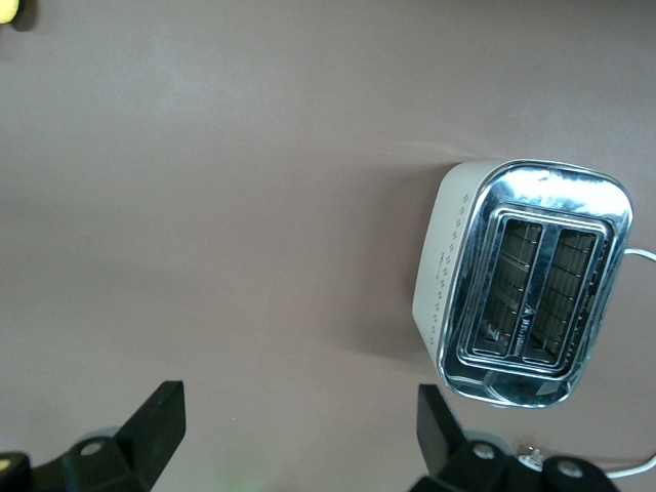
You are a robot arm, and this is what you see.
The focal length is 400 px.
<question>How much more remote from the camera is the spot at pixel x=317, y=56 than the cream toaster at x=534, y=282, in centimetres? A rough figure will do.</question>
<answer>Taking the cream toaster at x=534, y=282 as the reference, the spot at pixel x=317, y=56 is farther away by 13 centimeters.</answer>
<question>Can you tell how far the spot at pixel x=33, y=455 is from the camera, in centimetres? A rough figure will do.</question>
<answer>The camera sees the spot at pixel x=33, y=455 at a depth of 65 centimeters.</answer>
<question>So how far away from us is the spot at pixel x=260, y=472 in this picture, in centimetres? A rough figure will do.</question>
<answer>Relative to the camera, the spot at pixel x=260, y=472 sits at a depth of 64 centimeters.</answer>
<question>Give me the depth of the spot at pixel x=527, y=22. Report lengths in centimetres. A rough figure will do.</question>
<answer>Measured from the camera, the spot at pixel x=527, y=22 is 50 centimeters away.</answer>
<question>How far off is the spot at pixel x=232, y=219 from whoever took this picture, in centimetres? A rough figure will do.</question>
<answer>The z-distance from the camera to the spot at pixel x=232, y=219 is 56 centimeters.</answer>
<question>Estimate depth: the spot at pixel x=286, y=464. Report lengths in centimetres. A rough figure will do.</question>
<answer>Relative to the camera, the spot at pixel x=286, y=464 sits at a depth of 64 centimeters.</answer>
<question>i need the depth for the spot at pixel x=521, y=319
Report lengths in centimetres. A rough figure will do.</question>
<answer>The spot at pixel x=521, y=319 is at a depth of 40 centimeters.</answer>
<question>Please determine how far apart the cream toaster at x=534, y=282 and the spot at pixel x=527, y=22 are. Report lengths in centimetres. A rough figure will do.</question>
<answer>The distance from the cream toaster at x=534, y=282 to the spot at pixel x=527, y=22 is 34 centimeters.</answer>
